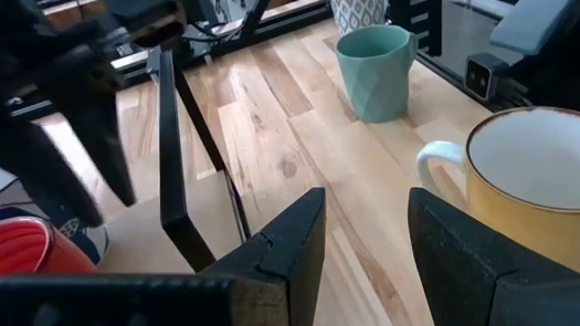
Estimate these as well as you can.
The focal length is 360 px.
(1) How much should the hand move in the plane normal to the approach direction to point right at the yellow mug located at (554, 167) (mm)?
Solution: Right 133 millimetres and down 42 millimetres
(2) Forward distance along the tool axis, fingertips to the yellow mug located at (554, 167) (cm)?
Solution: 12.2 centimetres
